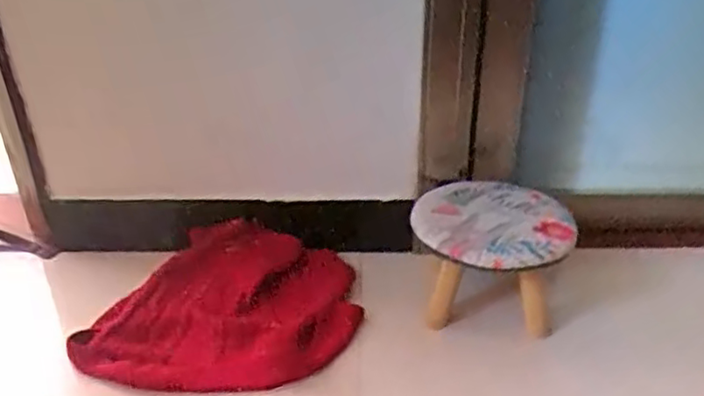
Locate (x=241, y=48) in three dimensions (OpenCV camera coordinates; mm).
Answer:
(-109, -147, 627)

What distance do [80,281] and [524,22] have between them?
1.001 m

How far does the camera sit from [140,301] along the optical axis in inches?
41.99

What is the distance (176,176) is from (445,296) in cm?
51.2

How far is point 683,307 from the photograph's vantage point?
3.212 feet

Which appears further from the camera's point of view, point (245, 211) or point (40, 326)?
point (40, 326)

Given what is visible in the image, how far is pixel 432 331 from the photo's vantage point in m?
1.061

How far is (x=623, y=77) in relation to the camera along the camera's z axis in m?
1.191

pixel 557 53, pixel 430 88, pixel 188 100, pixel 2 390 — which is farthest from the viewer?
pixel 2 390

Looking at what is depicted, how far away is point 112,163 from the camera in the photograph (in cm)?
112.8

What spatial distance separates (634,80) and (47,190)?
1.154 m

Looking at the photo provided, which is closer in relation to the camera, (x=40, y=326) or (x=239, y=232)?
(x=239, y=232)

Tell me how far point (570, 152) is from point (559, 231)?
359 millimetres

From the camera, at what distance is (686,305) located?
0.978 metres

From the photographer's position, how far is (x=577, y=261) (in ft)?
3.906

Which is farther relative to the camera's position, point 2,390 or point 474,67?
point 2,390

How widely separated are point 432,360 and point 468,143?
41.3 cm

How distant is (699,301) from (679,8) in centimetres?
52.4

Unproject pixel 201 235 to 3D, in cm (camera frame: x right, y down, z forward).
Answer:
(-27.3, 6.8, 115.9)

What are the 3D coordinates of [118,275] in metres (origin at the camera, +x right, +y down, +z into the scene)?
(-0.479, 0.159, 1.309)

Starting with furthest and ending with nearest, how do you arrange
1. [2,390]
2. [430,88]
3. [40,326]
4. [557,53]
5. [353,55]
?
[2,390] → [40,326] → [557,53] → [430,88] → [353,55]

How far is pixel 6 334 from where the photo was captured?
150.1 centimetres

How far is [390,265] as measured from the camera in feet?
3.995
